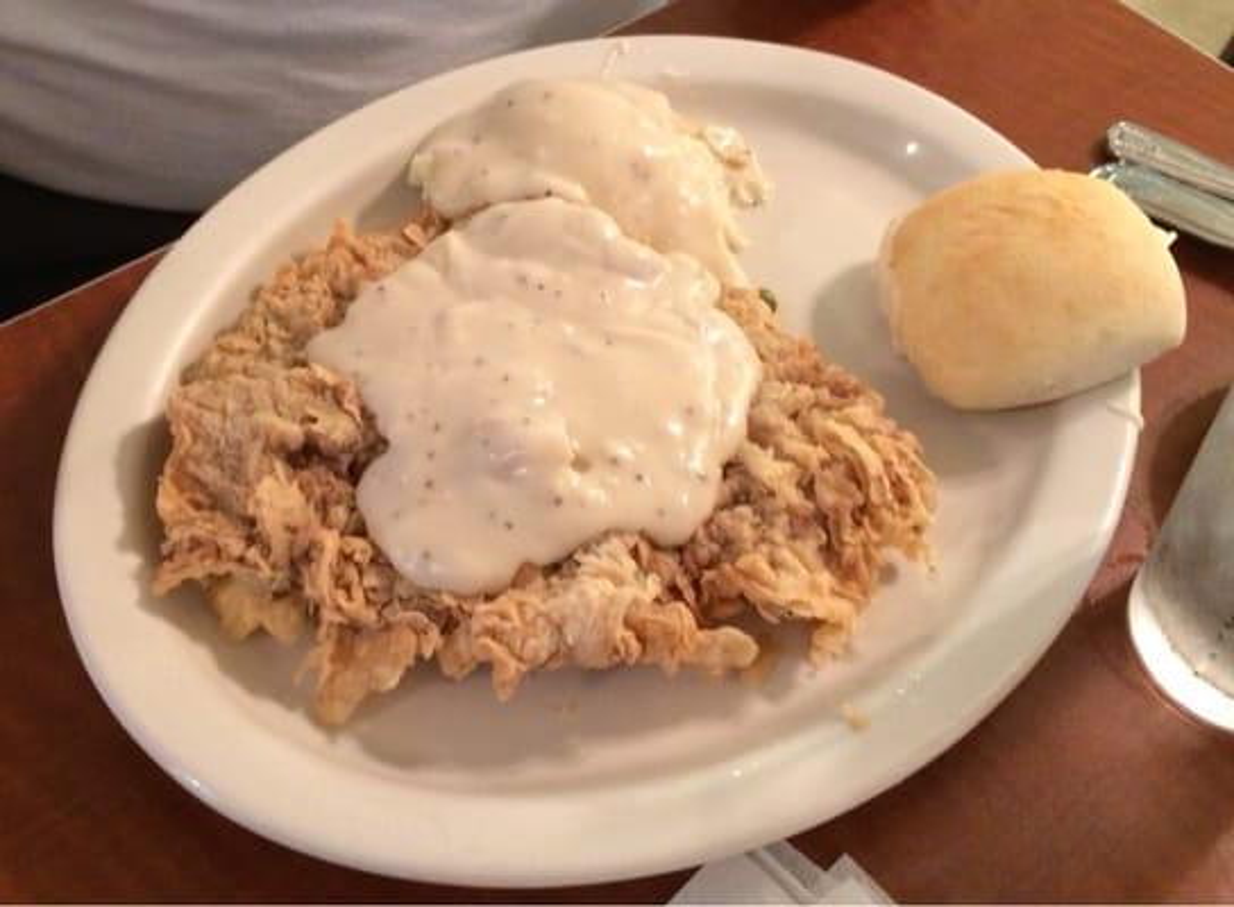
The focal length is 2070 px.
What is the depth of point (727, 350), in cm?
58.2
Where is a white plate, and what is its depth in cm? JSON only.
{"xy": [599, 726], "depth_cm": 53.8}
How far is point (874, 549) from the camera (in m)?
0.554
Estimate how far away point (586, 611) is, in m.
0.529
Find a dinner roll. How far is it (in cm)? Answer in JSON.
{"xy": [1028, 289], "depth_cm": 58.1}
